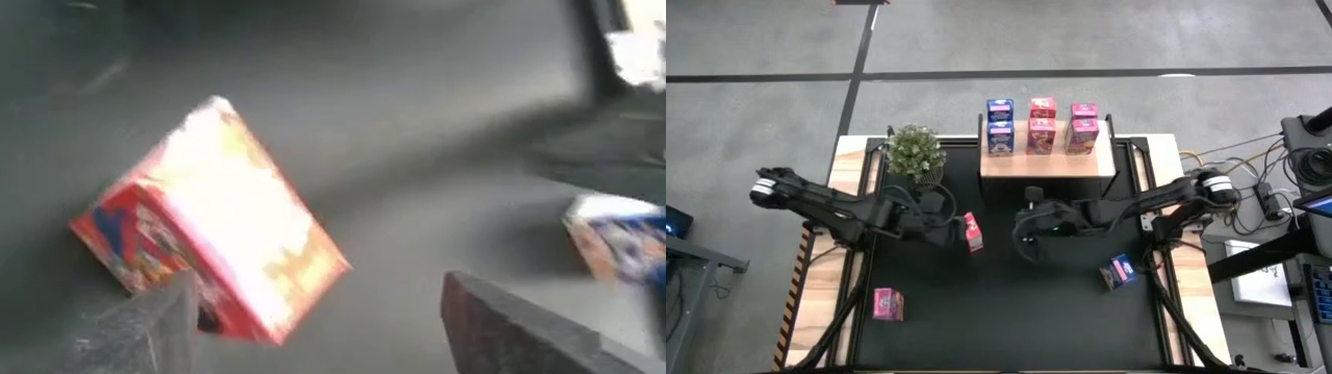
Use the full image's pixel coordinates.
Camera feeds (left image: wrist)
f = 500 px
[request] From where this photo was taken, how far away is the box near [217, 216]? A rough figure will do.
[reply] 154 millimeters.
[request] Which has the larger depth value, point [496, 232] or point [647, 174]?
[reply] Point [496, 232].
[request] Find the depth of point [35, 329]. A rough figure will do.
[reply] 216 millimeters.
